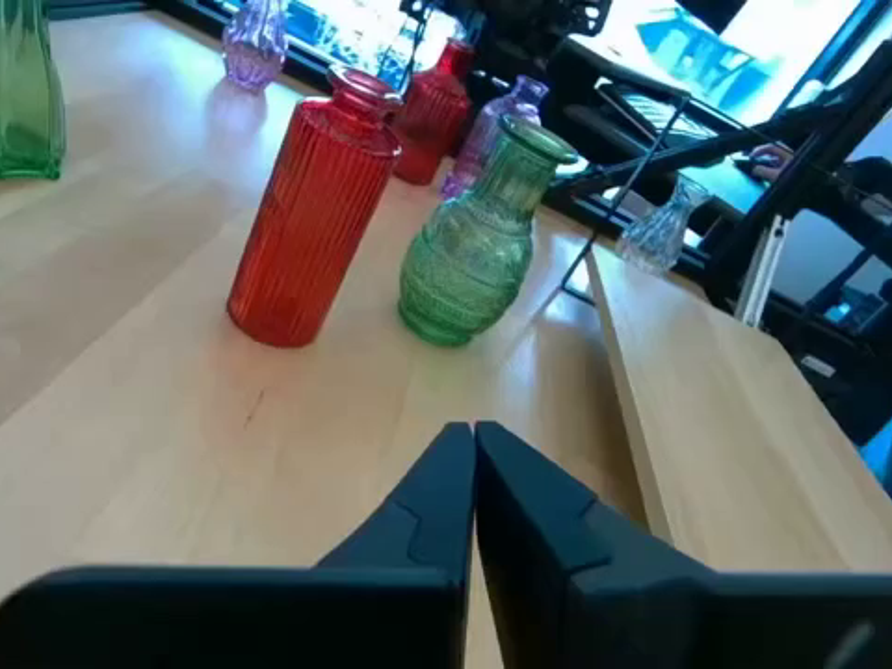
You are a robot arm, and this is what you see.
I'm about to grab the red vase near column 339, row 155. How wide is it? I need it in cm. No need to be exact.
5 centimetres
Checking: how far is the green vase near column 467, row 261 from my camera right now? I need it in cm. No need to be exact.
34 centimetres
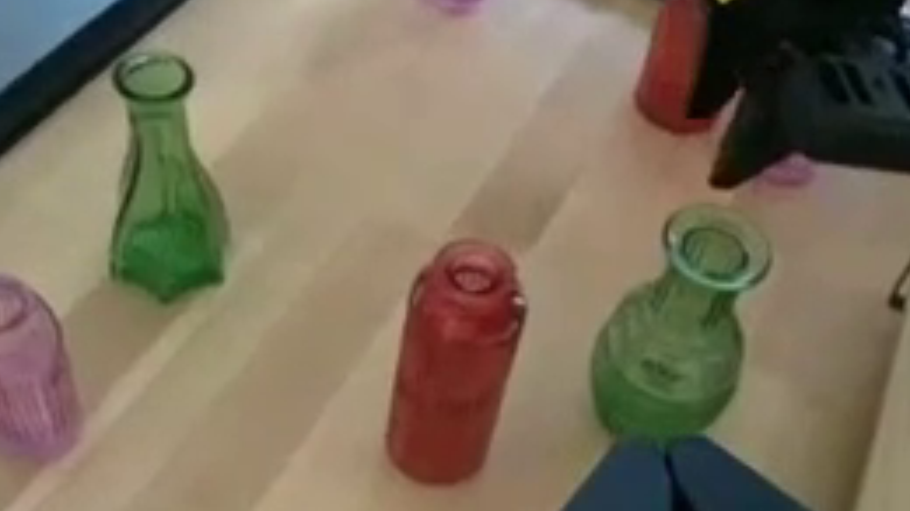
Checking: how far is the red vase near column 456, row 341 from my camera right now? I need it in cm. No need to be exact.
48 centimetres
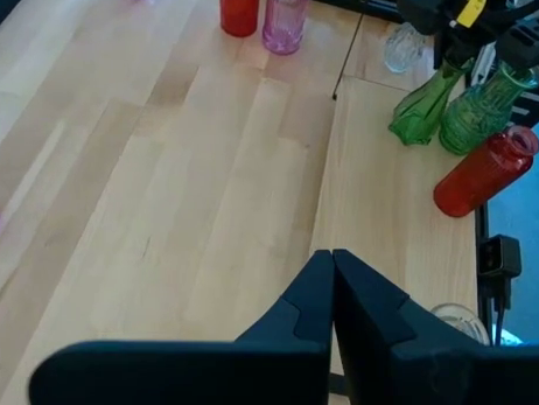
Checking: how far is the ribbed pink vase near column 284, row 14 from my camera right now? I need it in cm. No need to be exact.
55 centimetres
